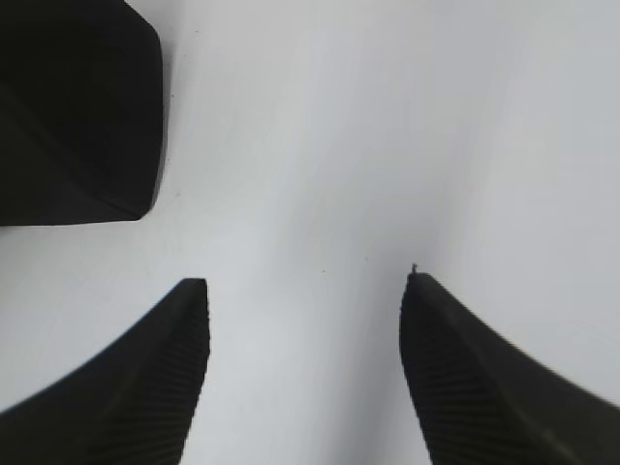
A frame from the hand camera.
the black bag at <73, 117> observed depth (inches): 10.9
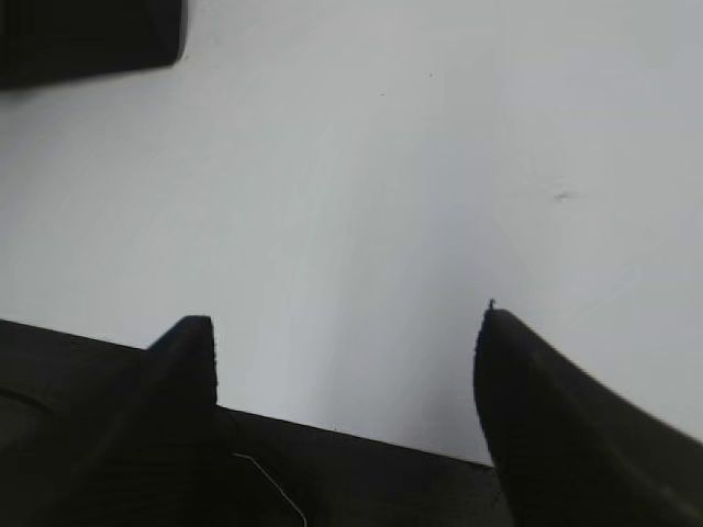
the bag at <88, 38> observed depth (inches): 14.7
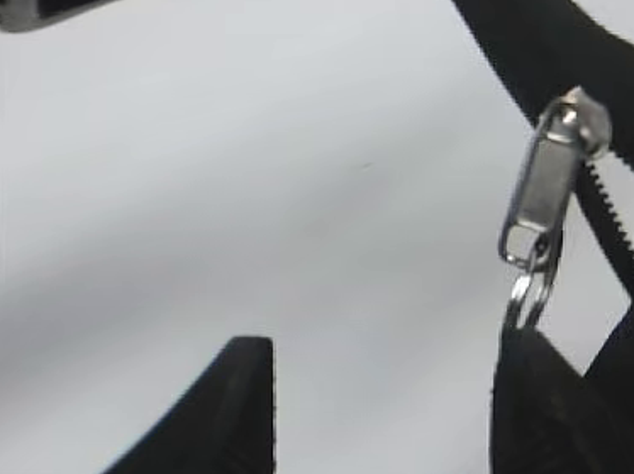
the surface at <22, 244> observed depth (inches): 16.7
